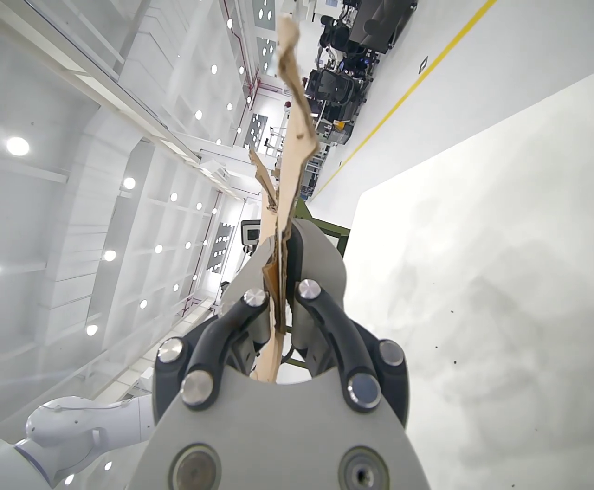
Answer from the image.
So how far away from us is point (321,93) in this picture?
(A) 619 cm
(B) 285 cm
B
How far does the camera sit from point (260,71)?
(A) 656 cm
(B) 951 cm
A
How far into the scene is point (218,21), counting from the camera?
(A) 492 cm
(B) 349 cm
A
